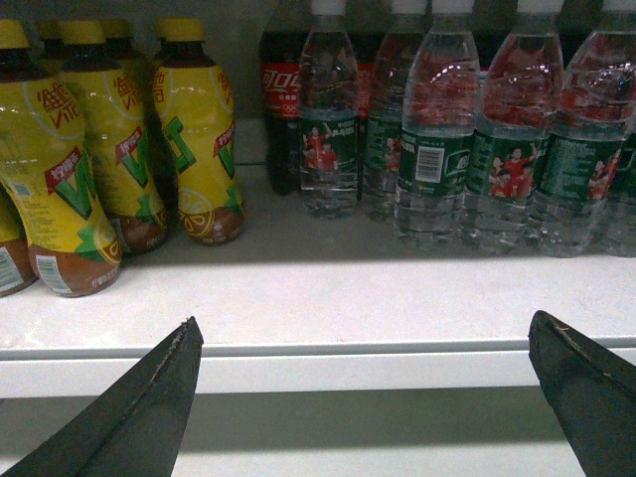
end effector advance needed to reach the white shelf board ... 7.5 inches
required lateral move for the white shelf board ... left
